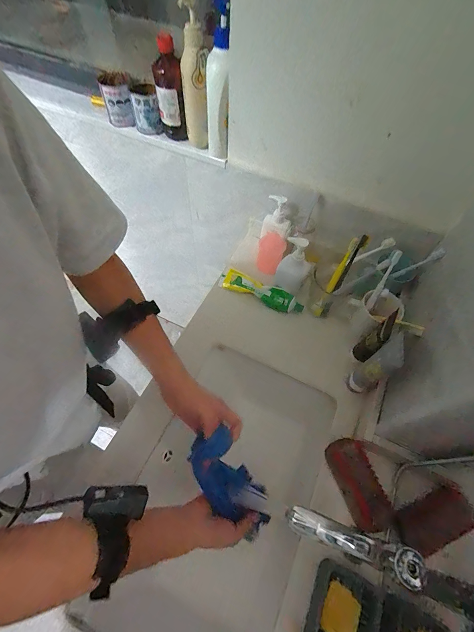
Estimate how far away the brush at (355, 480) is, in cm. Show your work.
Edge pixels: (338, 439), (381, 532)
Physical size parallel to the image plane ≈ 16.8 cm
Size in pixels = √((381 − 338)² + (532 − 439)²) = 102 px
Focal length ≈ 290 px
Distance = focal length × physical size ÷ size in pixels = 290 × 16.8 ÷ 102 = 47.8 cm
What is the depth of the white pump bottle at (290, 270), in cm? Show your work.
Edge pixels: (305, 238), (285, 291)
Physical size parallel to the image plane ≈ 12.1 cm
Size in pixels = √((305 − 285)² + (291 − 238)²) = 57 px
Distance = focal length × physical size ÷ size in pixels = 290 × 12.1 ÷ 57 = 61.6 cm
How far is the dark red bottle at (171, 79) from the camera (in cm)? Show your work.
Edge pixels: (163, 30), (174, 140)
Physical size parallel to the image plane ≈ 23.9 cm
Size in pixels = √((174 − 163)² + (140 − 30)²) = 111 px
Distance = focal length × physical size ÷ size in pixels = 290 × 23.9 ÷ 111 = 62.4 cm
